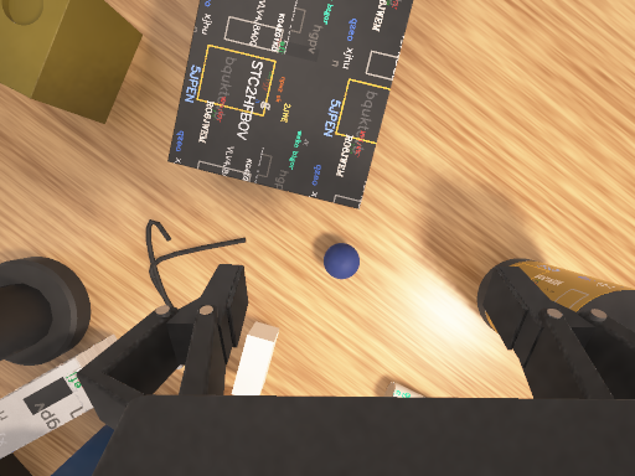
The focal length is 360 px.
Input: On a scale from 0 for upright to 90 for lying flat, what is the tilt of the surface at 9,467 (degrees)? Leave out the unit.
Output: 0
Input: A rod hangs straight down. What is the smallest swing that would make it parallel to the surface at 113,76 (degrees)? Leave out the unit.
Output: 0
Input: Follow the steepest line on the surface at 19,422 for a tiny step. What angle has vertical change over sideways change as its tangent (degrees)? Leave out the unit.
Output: 0
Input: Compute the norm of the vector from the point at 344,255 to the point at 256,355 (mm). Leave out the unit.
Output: 103
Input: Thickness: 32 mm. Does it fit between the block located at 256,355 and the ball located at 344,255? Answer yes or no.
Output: yes
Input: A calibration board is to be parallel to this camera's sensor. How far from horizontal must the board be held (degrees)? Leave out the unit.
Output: 6
